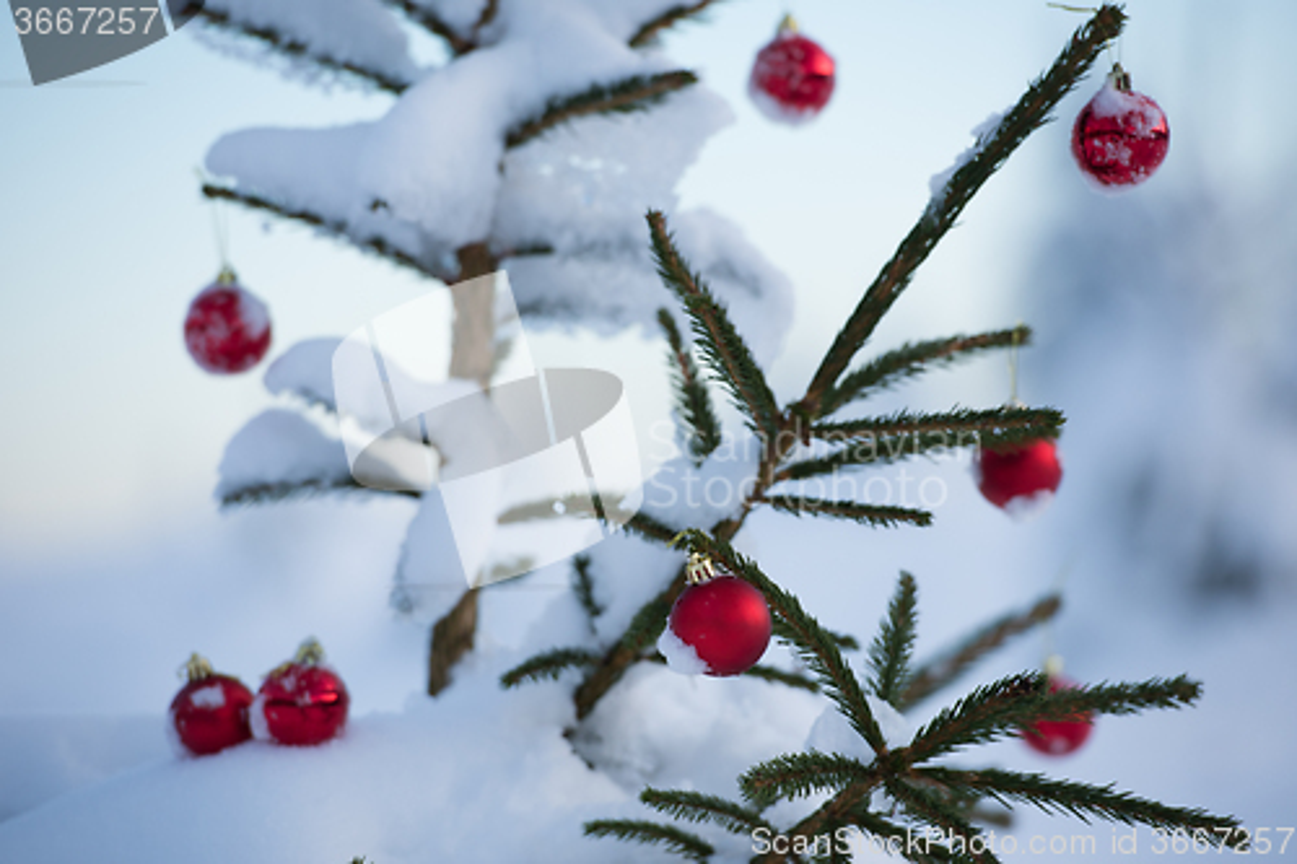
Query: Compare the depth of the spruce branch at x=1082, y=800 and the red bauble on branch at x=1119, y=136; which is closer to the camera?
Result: The spruce branch.
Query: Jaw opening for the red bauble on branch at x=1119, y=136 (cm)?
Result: Roughly 5.9 centimetres.
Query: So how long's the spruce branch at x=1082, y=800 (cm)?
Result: Roughly 15.7 centimetres.
